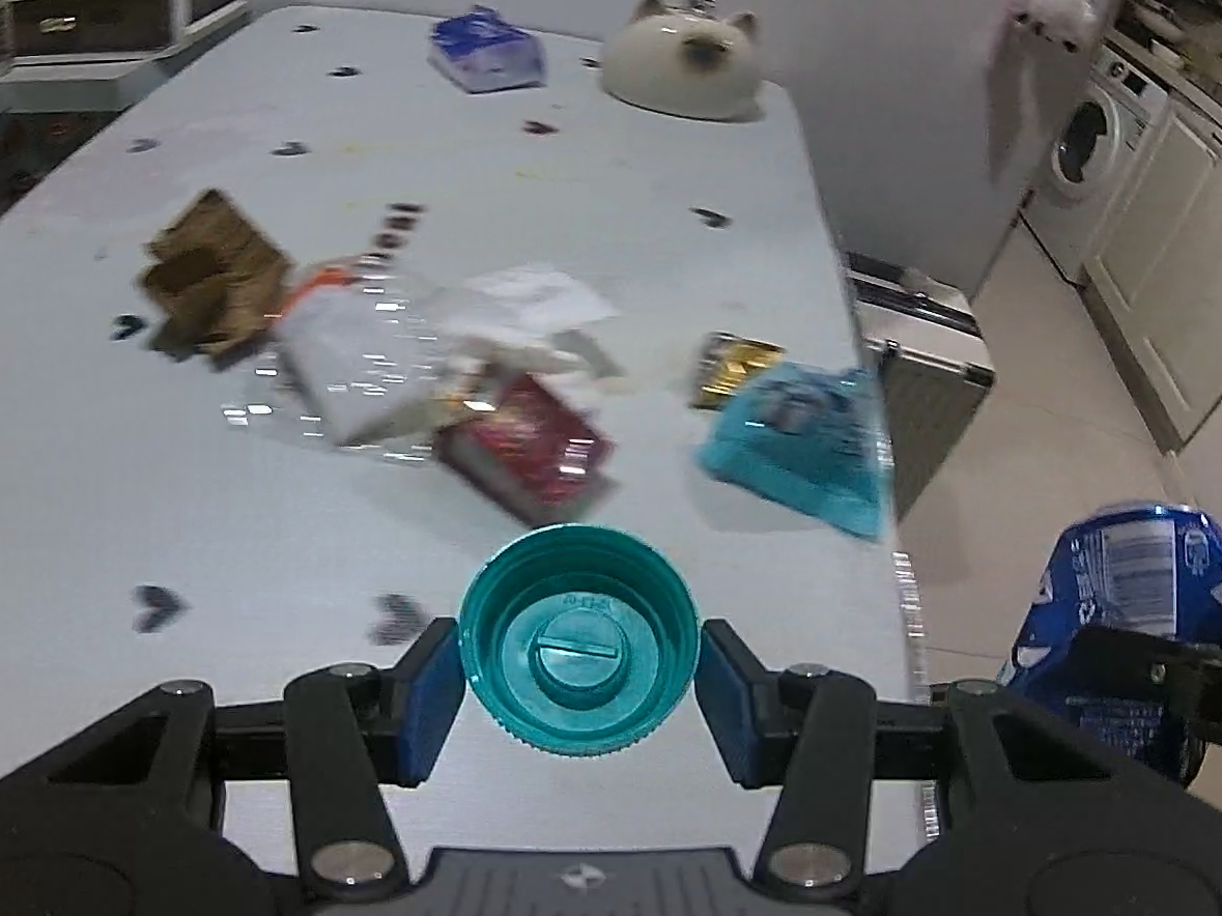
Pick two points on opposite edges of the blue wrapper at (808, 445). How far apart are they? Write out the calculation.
Physical size ≈ 7.8 cm
Edges: (784, 504), (839, 373)
Size in the image = √((839 - 784)² + (504 - 373)²) = 142 px
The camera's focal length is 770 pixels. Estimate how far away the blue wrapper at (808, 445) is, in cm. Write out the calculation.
Distance = focal length · physical size / size in the image = 770 · 7.8 / 142 = 42.3 cm
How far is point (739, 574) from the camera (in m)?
0.38
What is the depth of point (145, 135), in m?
0.60
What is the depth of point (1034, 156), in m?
0.90
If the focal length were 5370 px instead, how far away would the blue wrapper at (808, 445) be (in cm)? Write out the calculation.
Distance = focal length · physical size / size in the image = 5370 · 7.8 / 142 = 295.0 cm
